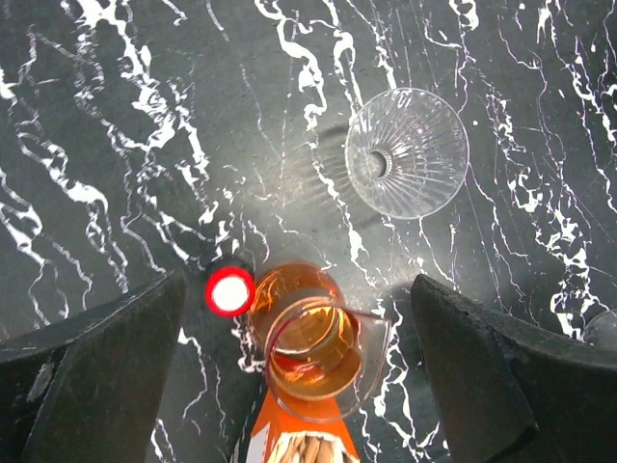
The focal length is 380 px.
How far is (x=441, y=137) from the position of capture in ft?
1.08

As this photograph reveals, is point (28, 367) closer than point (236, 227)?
Yes

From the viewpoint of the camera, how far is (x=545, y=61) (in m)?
0.38

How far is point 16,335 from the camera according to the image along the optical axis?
31.3cm

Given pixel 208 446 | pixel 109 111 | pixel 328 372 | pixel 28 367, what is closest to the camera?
pixel 28 367

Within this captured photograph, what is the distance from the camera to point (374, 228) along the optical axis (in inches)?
14.11

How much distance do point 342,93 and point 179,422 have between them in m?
0.33

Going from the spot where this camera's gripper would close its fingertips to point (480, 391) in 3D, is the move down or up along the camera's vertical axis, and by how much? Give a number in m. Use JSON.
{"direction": "down", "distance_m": 0.019}

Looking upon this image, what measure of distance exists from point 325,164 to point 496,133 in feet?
0.58

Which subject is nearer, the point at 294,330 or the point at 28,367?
the point at 28,367

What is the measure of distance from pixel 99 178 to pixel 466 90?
0.35m

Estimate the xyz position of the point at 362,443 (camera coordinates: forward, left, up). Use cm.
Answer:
(36.9, -5.9, -20.5)

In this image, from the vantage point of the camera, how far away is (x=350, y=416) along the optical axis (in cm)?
36.5

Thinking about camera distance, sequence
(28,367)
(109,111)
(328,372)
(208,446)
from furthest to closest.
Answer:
(208,446) > (109,111) > (328,372) > (28,367)

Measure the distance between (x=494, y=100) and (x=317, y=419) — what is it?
336mm

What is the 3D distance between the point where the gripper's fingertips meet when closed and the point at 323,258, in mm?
204

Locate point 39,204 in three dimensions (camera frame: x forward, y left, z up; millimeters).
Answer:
(310, 218, 24)

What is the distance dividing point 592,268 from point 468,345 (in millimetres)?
405

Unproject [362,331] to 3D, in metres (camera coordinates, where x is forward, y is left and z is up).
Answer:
(0.252, -0.041, -0.065)

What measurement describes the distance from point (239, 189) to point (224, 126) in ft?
0.18

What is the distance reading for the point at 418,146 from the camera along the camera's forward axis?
13.92 inches

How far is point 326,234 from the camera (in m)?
0.35

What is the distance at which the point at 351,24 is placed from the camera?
34.5cm

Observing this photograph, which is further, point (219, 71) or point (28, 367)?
point (219, 71)

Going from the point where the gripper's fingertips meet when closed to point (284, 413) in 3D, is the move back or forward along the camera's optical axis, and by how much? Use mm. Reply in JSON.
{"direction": "forward", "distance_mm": 89}

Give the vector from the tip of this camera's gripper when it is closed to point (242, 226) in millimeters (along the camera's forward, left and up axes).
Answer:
(189, 51, 26)

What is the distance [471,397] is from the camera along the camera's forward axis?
0.314 feet
